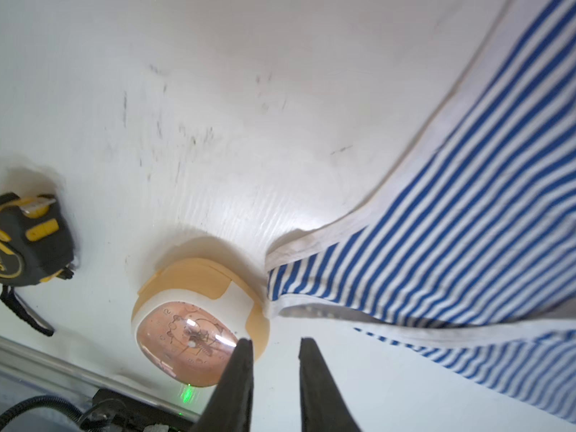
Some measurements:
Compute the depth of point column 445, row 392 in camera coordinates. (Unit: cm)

Estimated at 22.4 centimeters.

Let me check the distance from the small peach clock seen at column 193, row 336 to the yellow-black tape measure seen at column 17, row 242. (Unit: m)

0.136 meters

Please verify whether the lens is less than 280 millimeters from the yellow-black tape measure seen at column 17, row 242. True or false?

true

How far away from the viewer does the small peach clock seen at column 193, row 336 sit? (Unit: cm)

That's 17.4 centimeters.

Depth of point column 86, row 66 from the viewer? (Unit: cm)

The depth is 14.3 centimeters.

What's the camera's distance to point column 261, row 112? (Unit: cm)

The depth is 14.5 centimeters.

